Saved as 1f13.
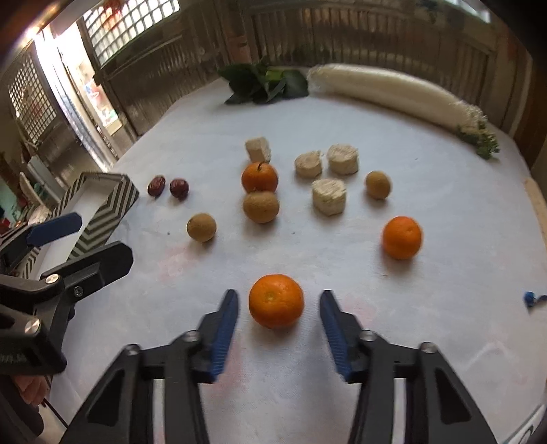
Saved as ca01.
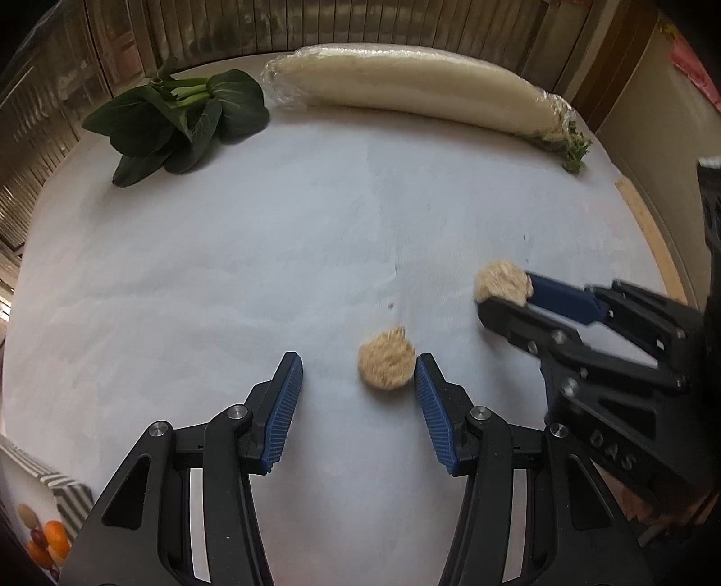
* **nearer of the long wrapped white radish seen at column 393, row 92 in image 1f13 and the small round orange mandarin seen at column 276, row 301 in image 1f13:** the small round orange mandarin
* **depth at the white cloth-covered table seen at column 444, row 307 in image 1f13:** 11.3 cm
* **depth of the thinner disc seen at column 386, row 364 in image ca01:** 11.5 cm
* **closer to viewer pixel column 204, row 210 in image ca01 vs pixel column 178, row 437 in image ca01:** pixel column 178, row 437 in image ca01
